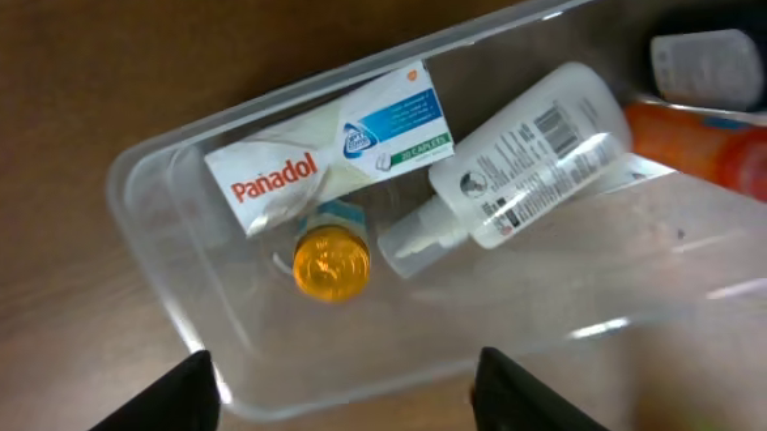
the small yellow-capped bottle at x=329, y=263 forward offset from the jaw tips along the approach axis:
4.3 in
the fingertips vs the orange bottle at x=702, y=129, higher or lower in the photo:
lower
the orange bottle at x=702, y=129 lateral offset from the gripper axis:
right by 6.2 in
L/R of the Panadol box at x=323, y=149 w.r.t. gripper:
left
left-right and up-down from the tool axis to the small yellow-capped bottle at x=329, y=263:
left by 0.4 in, down by 1.5 in
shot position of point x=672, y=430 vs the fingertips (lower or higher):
lower
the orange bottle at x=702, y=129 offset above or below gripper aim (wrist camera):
up by 1.1 in
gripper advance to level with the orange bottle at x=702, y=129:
4.5 in
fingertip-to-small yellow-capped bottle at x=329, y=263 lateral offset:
left by 0.4 in
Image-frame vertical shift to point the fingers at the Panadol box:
up
